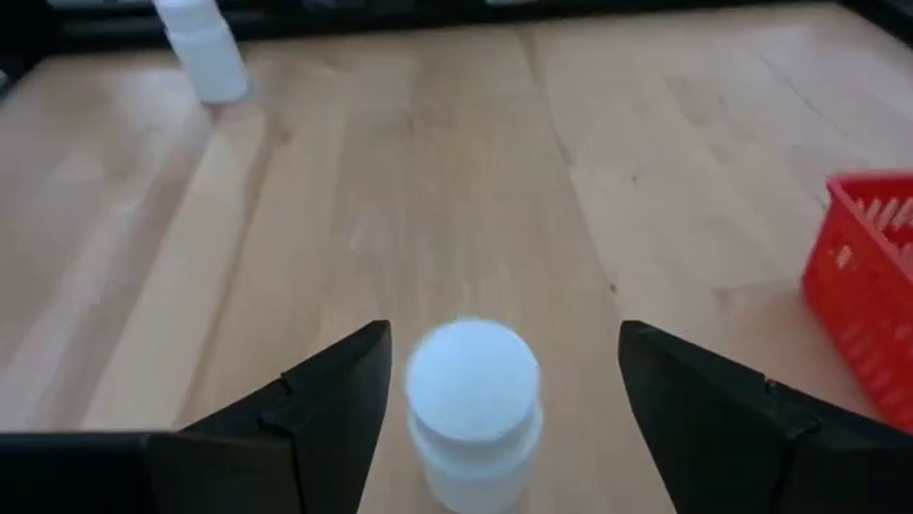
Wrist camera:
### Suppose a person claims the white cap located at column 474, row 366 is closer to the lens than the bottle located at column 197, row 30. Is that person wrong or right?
Right.

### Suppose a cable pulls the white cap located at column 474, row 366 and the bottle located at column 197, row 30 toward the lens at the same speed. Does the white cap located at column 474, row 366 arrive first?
Yes.

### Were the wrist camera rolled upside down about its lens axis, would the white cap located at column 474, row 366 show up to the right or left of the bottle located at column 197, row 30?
Left.

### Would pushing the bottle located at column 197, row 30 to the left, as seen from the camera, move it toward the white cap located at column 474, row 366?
No.

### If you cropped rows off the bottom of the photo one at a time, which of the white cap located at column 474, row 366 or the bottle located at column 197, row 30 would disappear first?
The white cap.

